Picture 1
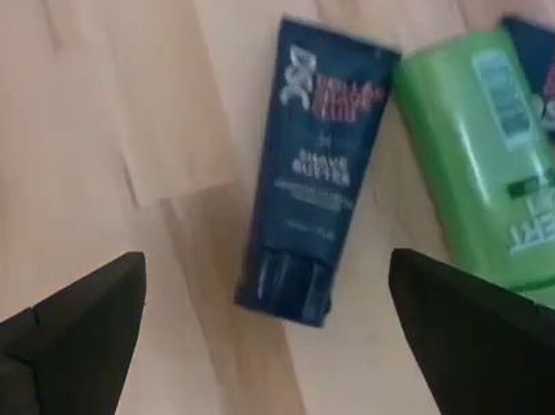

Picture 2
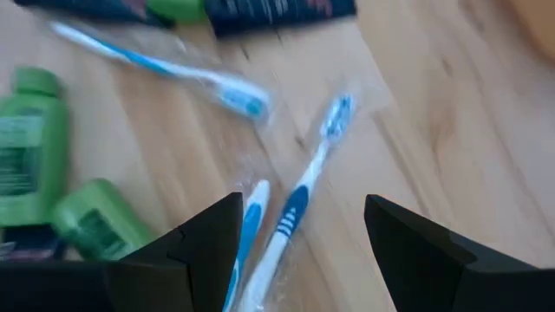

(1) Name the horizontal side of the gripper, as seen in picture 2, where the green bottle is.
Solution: left
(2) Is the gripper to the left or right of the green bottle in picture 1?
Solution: left
